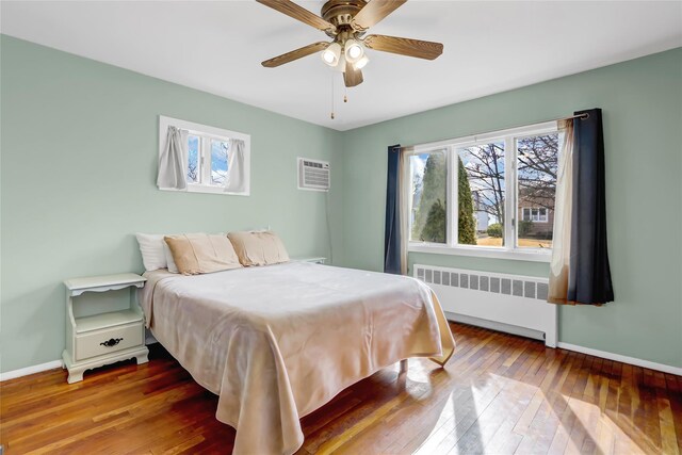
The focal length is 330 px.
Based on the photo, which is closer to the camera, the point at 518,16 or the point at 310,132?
the point at 518,16

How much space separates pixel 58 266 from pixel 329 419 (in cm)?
242

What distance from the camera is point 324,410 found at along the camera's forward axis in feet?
6.66

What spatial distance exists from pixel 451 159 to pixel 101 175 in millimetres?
3548

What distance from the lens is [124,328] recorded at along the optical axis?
8.54 ft

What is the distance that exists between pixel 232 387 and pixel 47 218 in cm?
217

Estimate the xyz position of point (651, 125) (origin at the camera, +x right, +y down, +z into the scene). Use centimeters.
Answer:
(247, -81, 262)

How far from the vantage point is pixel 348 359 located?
196cm

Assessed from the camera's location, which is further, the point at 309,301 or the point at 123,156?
the point at 123,156

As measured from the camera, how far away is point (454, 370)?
2.59 m

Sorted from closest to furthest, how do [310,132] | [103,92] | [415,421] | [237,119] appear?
[415,421], [103,92], [237,119], [310,132]

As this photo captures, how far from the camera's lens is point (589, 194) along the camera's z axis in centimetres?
279

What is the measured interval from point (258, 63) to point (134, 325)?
2.41 metres

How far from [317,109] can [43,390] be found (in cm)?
357

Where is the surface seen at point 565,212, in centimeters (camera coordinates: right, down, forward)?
(200, -13, 294)

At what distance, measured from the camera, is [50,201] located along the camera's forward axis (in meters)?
2.58

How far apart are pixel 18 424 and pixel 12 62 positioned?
8.09 ft

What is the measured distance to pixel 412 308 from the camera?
2.39m

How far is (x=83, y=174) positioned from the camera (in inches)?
108

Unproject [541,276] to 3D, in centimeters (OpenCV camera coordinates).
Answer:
(194, 47, 318)

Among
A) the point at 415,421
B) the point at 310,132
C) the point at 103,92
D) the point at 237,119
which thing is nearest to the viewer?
the point at 415,421

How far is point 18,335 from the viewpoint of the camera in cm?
247
